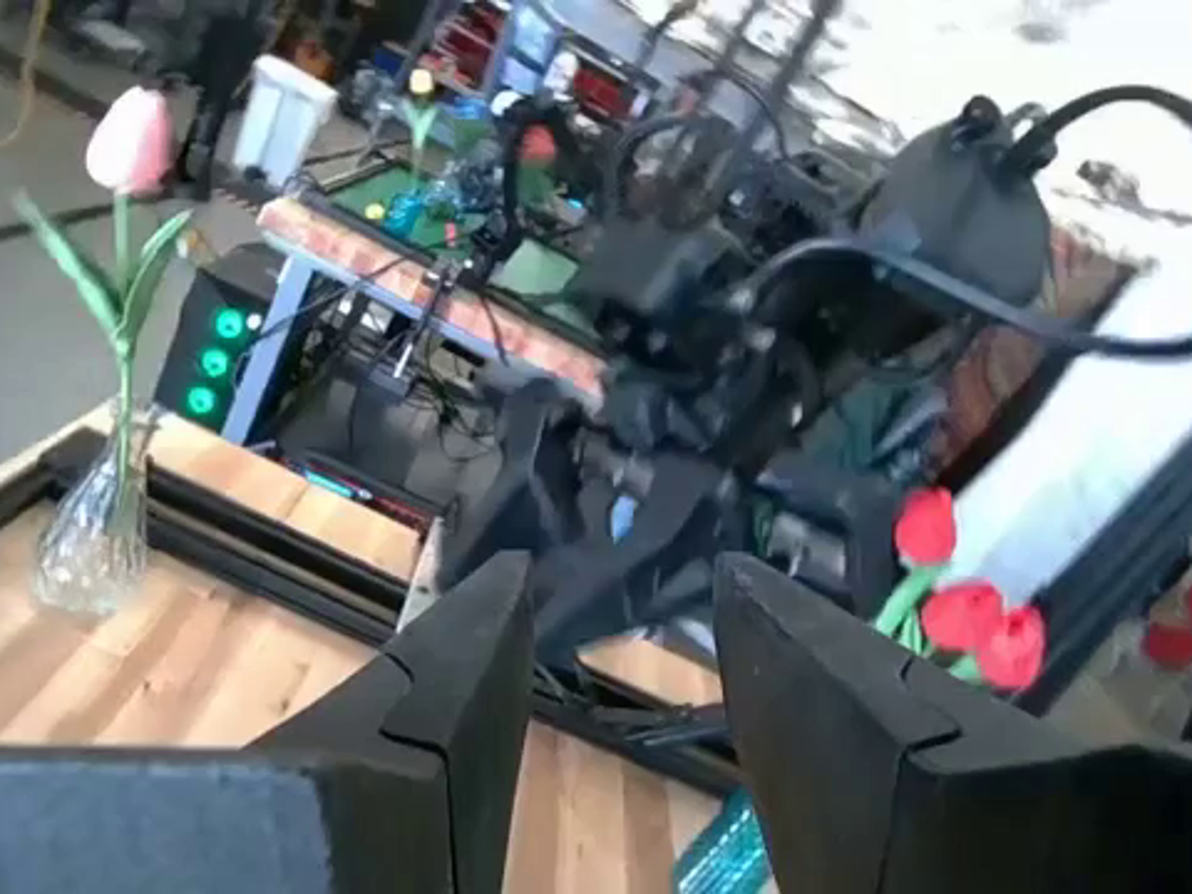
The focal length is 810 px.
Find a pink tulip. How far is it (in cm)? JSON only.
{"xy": [132, 140], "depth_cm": 39.3}
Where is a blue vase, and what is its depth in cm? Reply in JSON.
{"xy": [733, 848], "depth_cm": 55.9}
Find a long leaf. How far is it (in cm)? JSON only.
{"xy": [98, 294], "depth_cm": 42.0}
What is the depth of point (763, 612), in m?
0.086
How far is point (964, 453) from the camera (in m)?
3.257
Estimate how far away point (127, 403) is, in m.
0.488
